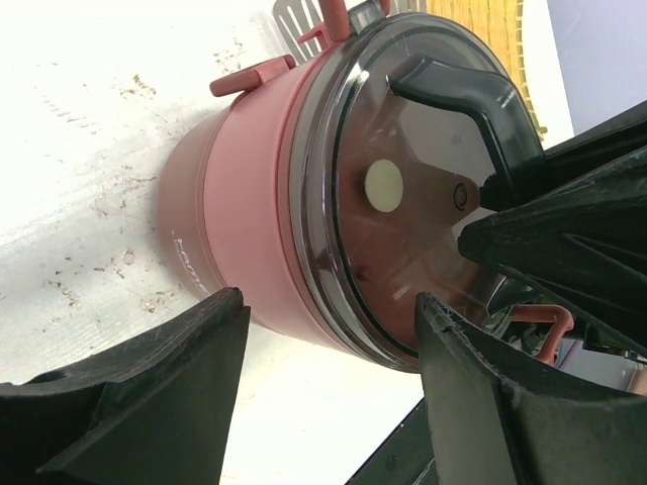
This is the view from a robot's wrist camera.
How far into the scene is the lunch box seen at (230, 211), counting from the camera?
It's about 0.170 metres away.
How far is the spot at pixel (516, 31) from me, looking through this camera?
Somewhere near 0.530 metres.
How much more distant than the spot at pixel (514, 260) is the spot at pixel (435, 253)?
The spot at pixel (435, 253) is farther by 0.025 metres.
Order the spot at pixel (115, 358) and the spot at pixel (584, 373) by distance to the camera: which is closest?
The spot at pixel (115, 358).
Tell me how far it is between the lunch box seen at (230, 211) and the spot at pixel (516, 31).
Looks like 0.517 metres.
Depth reading at the spot at pixel (477, 357)?
Around 0.085 metres.
What's the 3D distance the spot at pixel (514, 260) to the spot at pixel (477, 357)?
0.074 metres or so.
